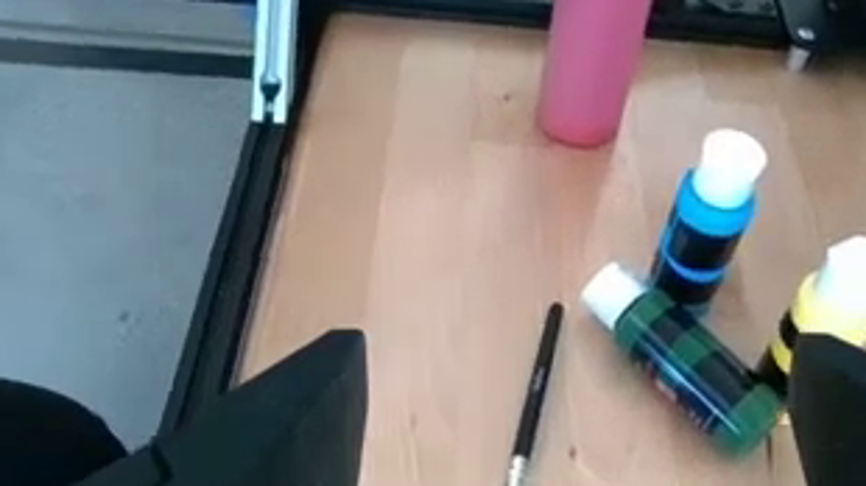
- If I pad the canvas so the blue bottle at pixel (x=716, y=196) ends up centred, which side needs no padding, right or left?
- left
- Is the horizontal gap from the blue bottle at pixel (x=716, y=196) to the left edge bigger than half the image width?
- yes
